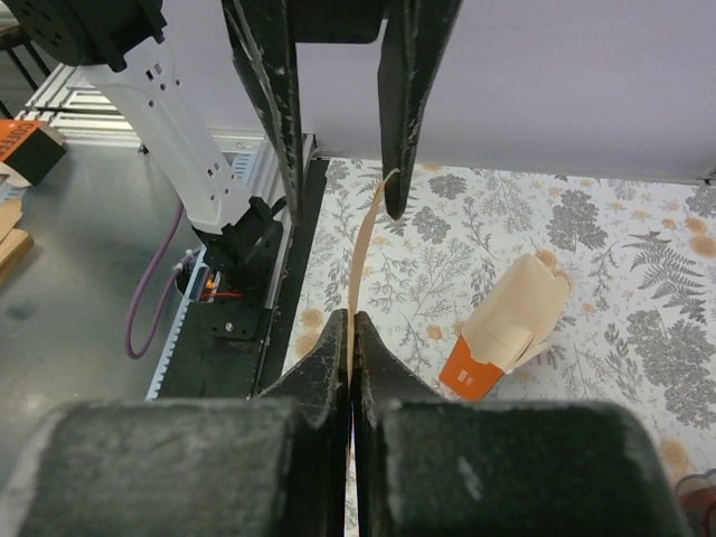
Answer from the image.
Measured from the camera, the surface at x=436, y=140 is 77.2 cm away.
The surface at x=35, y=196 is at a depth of 72.4 cm.
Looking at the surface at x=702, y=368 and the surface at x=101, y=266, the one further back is the surface at x=101, y=266.
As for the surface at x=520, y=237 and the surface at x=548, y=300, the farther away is the surface at x=520, y=237.
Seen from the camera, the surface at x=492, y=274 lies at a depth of 62.4 cm.
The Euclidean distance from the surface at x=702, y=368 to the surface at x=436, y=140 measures 51.0 cm.
